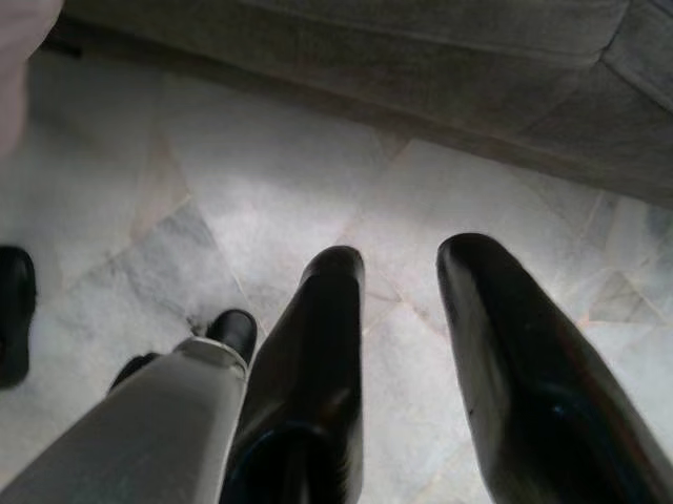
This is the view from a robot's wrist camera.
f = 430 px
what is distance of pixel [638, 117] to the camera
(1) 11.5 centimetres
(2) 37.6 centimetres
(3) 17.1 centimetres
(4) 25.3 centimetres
2
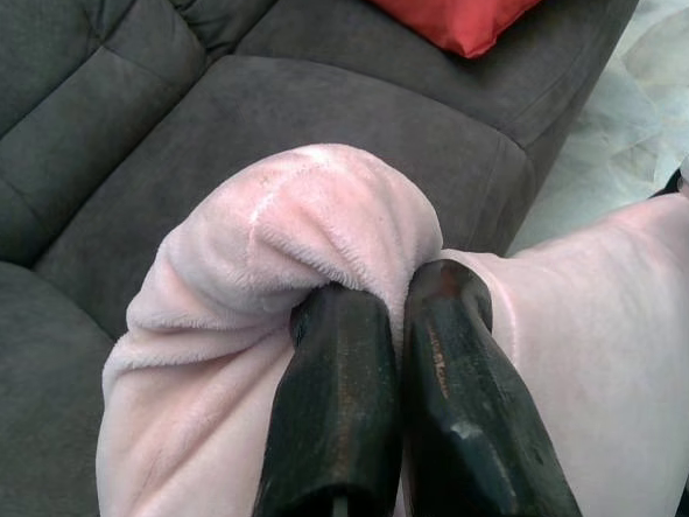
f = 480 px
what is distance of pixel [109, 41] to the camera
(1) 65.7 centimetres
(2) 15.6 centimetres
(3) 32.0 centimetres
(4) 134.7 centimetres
1
